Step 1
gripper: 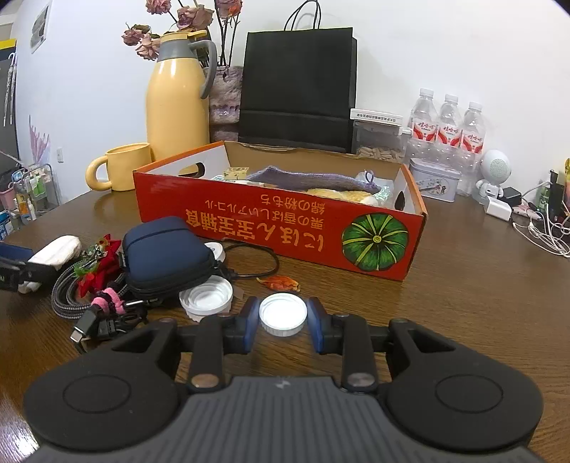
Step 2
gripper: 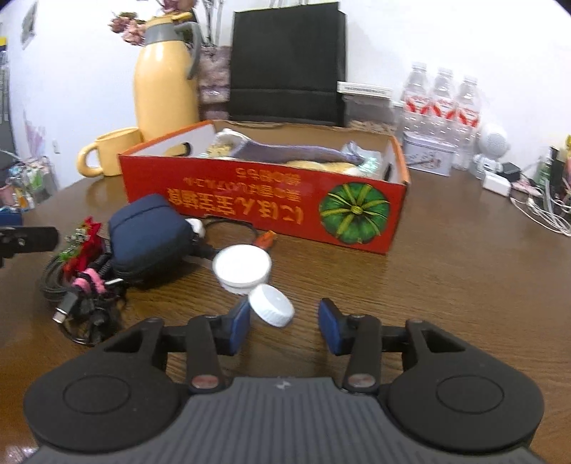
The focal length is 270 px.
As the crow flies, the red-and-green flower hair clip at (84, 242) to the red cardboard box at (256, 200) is 6.5 inches.
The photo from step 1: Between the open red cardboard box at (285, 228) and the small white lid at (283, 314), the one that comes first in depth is the small white lid.
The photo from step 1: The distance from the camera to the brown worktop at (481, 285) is 9.2 inches.
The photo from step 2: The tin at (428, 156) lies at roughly 17.7 inches from the camera.
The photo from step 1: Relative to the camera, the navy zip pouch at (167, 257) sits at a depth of 7.4 inches.
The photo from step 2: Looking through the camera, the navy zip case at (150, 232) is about 7.5 inches away.
